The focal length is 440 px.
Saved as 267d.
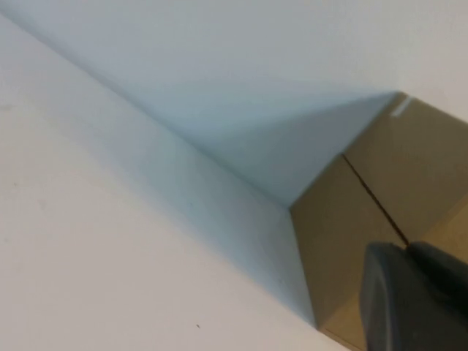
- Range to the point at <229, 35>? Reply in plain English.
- About 57.7 cm from the camera.
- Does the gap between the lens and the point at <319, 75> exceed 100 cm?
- No.
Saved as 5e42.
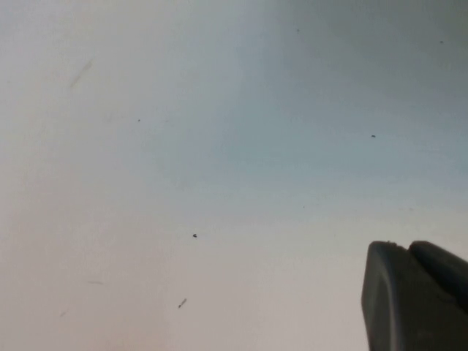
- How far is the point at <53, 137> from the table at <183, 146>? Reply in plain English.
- Somewhere around 10.3 cm.
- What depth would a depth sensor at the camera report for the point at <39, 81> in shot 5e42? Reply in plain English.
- Roughly 38.0 cm.
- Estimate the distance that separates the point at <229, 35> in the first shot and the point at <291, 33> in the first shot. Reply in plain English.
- About 7.9 cm, straight-line.
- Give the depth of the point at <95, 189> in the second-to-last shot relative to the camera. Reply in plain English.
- About 40.9 cm from the camera.
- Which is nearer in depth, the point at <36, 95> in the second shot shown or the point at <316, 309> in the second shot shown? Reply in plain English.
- The point at <316, 309> in the second shot shown, it seems.
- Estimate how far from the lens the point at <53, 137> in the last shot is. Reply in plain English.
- 34.2 cm from the camera.
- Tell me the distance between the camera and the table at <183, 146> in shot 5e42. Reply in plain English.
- Approximately 32.4 cm.
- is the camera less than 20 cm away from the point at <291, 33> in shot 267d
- No.
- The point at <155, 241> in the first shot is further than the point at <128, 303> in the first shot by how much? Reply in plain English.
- Just about 8.2 cm.
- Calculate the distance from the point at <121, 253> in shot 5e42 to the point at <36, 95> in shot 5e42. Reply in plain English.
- It's about 17.3 cm.
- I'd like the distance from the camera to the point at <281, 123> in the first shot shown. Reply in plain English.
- About 62.6 cm from the camera.
